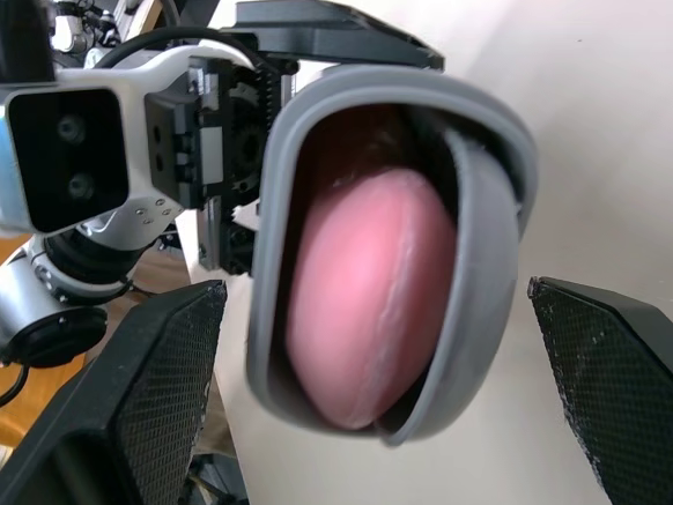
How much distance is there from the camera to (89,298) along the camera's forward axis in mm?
299

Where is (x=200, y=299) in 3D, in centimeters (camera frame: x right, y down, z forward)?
(-2.4, 0.8, 7.9)

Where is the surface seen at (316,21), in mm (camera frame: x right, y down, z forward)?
(-6, -65, 127)

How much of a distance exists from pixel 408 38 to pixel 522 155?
4.6 centimetres

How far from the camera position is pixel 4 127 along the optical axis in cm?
11.8

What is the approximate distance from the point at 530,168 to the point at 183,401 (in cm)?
7.3

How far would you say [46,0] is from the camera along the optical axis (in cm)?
12.9

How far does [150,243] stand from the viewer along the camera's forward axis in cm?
28.2

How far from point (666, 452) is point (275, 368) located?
0.060 meters

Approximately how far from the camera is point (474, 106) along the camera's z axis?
0.244ft

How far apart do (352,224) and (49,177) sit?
108mm

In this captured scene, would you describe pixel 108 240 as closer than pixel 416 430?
No

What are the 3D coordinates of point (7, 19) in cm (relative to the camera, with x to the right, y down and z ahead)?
(-8.9, -6.3, 12.1)

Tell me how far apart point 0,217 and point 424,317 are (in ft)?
0.410

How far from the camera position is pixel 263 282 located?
0.259ft

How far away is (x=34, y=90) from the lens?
0.408 feet

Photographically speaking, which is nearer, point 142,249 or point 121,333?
point 121,333

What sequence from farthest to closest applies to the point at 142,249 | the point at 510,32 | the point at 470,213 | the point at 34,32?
the point at 142,249, the point at 510,32, the point at 34,32, the point at 470,213

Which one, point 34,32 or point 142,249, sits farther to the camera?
point 142,249

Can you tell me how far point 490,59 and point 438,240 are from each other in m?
0.160

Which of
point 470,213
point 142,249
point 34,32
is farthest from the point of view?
point 142,249

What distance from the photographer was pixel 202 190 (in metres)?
0.154

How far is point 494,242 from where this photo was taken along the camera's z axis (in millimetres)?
71
